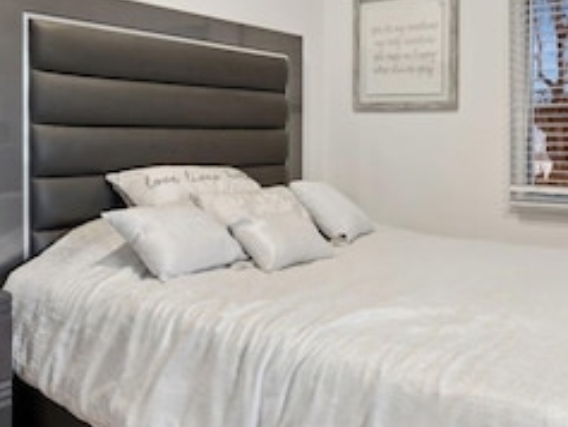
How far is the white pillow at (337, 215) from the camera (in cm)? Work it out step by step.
Opposite edges: (302, 180), (350, 242)
Physical size ≈ 34.0 cm
Size in pixels = √((350 - 302)² + (242 - 180)²) = 78 px
Focal length ≈ 660 px
Distance = focal length · physical size / size in pixels = 660 · 34.0 / 78 = 287.7 cm
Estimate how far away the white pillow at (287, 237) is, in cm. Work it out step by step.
Opposite edges: (230, 226), (333, 254)
Physical size ≈ 37.6 cm
Size in pixels = √((333 - 230)² + (254 - 226)²) = 107 px
Distance = focal length · physical size / size in pixels = 660 · 37.6 / 107 = 231.9 cm
